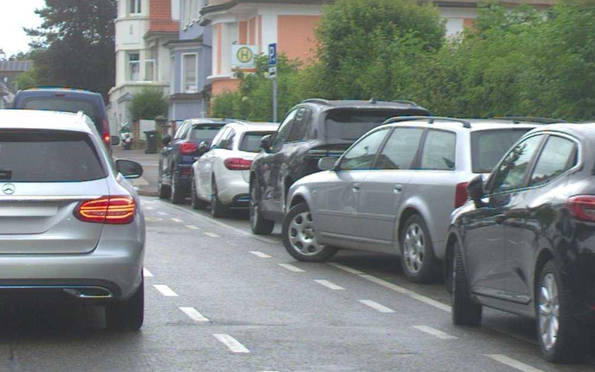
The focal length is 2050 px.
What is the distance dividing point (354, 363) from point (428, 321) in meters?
2.52

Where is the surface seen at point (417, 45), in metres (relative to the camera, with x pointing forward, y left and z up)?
(33.45, -1.97, 2.27)

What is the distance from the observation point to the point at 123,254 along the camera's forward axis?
12367mm

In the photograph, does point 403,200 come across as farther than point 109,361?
Yes

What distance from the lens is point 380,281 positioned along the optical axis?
16.9 m

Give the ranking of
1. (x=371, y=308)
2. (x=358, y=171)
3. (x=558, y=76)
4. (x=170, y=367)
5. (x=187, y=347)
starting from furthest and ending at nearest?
(x=558, y=76) > (x=358, y=171) > (x=371, y=308) > (x=187, y=347) > (x=170, y=367)

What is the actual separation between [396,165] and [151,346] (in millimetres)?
7245

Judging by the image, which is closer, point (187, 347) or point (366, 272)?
point (187, 347)

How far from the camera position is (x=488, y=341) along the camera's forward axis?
1257 cm

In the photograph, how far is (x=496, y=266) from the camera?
552 inches

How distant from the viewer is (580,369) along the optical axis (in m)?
11.1

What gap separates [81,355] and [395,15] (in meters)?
28.6

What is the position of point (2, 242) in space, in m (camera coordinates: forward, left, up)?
(12.33, 1.76, -0.33)

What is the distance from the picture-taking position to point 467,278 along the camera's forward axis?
49.2ft

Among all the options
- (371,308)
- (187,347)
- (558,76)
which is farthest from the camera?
(558,76)

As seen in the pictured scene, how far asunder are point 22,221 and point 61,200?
0.87 feet

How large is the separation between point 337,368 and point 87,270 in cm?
180

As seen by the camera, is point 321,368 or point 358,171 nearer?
point 321,368

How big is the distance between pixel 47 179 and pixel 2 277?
0.64 m

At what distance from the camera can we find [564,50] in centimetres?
2588

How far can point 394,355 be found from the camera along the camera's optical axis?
464 inches

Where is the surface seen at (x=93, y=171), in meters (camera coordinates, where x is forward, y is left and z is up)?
(12.40, 1.23, 0.09)

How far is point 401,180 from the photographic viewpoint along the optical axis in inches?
745
